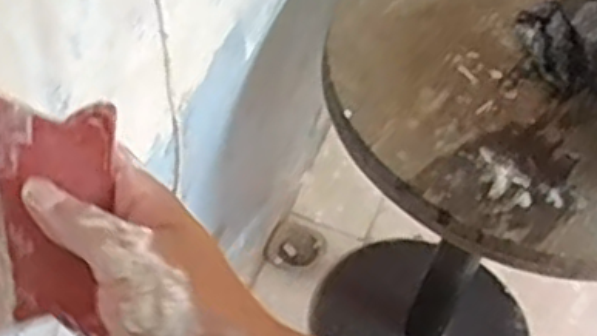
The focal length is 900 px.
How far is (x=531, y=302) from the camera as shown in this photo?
1875mm

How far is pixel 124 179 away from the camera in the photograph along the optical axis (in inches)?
15.61

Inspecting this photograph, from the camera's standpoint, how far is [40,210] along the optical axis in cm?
38.1

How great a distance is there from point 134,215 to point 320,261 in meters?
1.522

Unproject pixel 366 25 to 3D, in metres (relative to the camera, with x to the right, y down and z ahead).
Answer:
(0.085, -0.180, 1.128)

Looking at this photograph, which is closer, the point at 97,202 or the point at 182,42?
the point at 97,202

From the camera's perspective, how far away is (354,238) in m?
1.960

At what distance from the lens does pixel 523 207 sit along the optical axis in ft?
3.472

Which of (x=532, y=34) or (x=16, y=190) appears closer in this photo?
(x=16, y=190)

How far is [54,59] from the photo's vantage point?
2.165 ft

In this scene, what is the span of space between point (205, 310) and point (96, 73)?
1.352ft

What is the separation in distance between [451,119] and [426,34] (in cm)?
14.1

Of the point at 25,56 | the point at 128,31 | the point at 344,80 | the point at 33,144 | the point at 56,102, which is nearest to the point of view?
the point at 33,144

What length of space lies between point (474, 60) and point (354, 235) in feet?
2.691

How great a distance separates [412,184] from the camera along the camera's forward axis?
1.070 m

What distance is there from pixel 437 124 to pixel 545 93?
6.52 inches

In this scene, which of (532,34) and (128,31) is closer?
(128,31)

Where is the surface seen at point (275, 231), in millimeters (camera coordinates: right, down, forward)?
(-50, 135, 1915)

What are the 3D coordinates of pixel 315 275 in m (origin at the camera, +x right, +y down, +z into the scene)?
(0.035, 0.222, 1.876)

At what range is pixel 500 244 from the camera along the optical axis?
1.045m

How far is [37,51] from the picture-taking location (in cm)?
62.5

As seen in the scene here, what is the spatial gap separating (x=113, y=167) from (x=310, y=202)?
5.324ft

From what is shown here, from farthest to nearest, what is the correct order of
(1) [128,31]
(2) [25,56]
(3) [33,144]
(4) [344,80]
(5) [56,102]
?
(4) [344,80] → (1) [128,31] → (5) [56,102] → (2) [25,56] → (3) [33,144]
